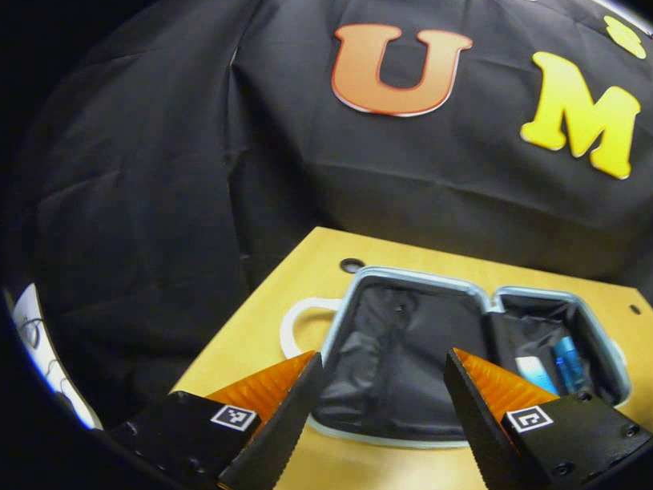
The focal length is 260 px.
Between the surface at (341,239) and the surface at (512,383), the one more in the foreground is the surface at (512,383).
Between the surface at (477,152) and the surface at (398,339), the one more in the foreground is the surface at (398,339).
The surface at (304,62) appears at a camera distance of eighteen inches.
From the viewpoint of this photo, the surface at (498,190) is eighteen inches away.
